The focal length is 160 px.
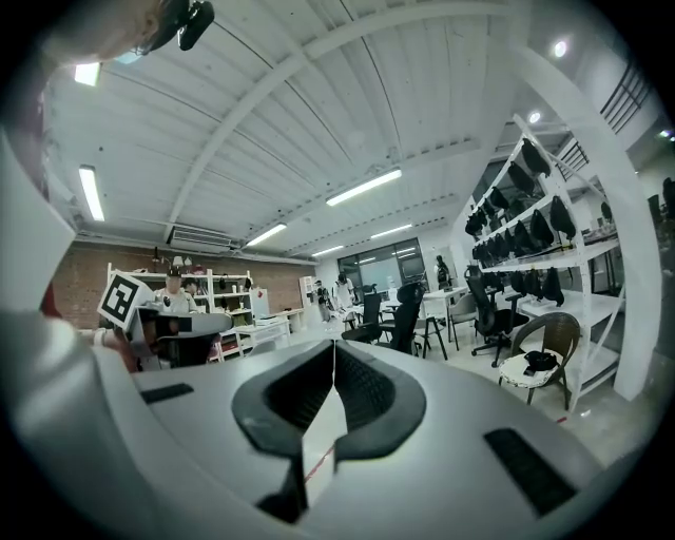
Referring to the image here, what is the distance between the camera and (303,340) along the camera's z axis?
13.139 ft

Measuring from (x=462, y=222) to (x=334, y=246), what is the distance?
401.4cm

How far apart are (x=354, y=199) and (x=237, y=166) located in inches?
87.01

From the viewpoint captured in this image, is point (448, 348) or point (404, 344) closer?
point (404, 344)

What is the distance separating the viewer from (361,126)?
4.888 ft

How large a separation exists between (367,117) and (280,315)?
194.83 inches

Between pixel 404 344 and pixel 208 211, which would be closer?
pixel 404 344

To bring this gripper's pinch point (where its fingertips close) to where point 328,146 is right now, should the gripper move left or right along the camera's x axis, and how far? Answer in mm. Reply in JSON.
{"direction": "left", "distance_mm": 106}

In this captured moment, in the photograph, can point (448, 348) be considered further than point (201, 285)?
No

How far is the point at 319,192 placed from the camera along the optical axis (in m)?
2.687

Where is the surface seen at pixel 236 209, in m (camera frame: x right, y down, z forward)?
(-1.898, -1.049, 2.625)

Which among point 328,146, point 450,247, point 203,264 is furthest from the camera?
point 450,247

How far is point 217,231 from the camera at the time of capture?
10.352 feet

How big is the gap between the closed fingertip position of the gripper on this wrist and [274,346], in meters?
1.778

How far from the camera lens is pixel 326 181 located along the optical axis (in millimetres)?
2440

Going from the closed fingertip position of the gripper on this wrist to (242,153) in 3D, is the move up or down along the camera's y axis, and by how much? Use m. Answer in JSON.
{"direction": "up", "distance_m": 1.414}

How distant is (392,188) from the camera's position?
114.11 inches

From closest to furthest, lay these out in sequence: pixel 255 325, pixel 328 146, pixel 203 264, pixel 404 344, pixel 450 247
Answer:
1. pixel 404 344
2. pixel 328 146
3. pixel 255 325
4. pixel 203 264
5. pixel 450 247

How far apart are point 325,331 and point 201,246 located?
4.058m

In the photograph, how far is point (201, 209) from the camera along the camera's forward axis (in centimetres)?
228.7

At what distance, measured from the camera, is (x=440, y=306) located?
3.983 m

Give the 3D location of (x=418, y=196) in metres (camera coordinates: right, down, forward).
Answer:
(1.877, -1.590, 3.313)

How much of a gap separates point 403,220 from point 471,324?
302.9 centimetres

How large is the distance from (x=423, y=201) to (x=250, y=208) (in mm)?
3928

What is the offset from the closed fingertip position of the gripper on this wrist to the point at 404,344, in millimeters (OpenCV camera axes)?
(592, 642, 1141)

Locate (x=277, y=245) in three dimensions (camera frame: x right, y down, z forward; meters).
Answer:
(-1.887, -0.626, 4.846)

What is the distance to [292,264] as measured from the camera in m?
5.622
